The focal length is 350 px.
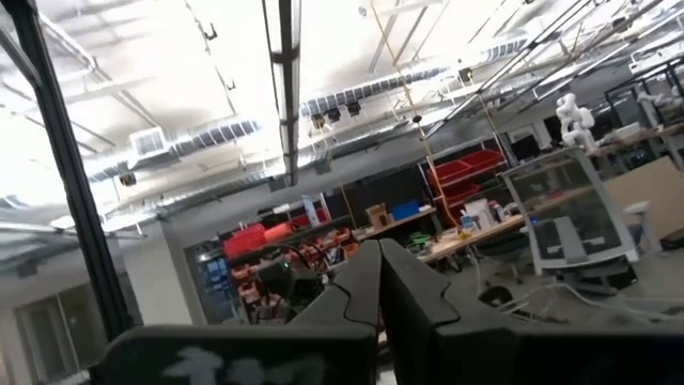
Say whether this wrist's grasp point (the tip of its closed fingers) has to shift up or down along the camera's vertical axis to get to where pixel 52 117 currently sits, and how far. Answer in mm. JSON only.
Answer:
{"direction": "up", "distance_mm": 187}

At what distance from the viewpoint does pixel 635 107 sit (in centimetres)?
445.0

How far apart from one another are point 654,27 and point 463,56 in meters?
2.617

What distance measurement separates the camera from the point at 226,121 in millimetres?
3822

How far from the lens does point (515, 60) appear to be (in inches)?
173.35

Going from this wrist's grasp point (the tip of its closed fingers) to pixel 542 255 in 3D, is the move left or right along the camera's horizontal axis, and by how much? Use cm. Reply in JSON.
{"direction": "right", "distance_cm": 113.9}

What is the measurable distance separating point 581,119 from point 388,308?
3489 mm

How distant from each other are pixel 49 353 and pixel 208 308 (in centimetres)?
176.5

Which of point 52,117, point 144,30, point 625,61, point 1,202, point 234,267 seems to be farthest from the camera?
point 625,61

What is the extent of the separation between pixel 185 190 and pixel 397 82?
2.921 m

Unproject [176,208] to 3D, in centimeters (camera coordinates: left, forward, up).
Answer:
(212.1, 442.5, -17.2)

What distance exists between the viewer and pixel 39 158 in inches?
133.31

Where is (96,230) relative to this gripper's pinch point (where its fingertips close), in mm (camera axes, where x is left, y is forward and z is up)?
(521, 604, -56)

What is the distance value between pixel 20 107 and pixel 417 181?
3.932m

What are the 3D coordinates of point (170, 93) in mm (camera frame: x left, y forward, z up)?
(1720, 3446, 1010)

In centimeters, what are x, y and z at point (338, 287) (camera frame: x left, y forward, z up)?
(0.1, 7.1, -1.9)

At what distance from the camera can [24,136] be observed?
10.161 ft

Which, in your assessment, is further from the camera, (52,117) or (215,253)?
(215,253)

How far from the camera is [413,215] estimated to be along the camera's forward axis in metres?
3.718

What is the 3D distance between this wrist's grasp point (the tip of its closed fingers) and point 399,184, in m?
4.264

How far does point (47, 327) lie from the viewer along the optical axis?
3.998 metres

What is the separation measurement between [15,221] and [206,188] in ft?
6.291

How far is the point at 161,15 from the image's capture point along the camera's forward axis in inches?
106.03

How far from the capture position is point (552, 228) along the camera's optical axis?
6.484 feet

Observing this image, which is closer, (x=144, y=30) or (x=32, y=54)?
(x=32, y=54)

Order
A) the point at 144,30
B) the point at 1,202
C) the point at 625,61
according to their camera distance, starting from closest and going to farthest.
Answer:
the point at 144,30 → the point at 1,202 → the point at 625,61
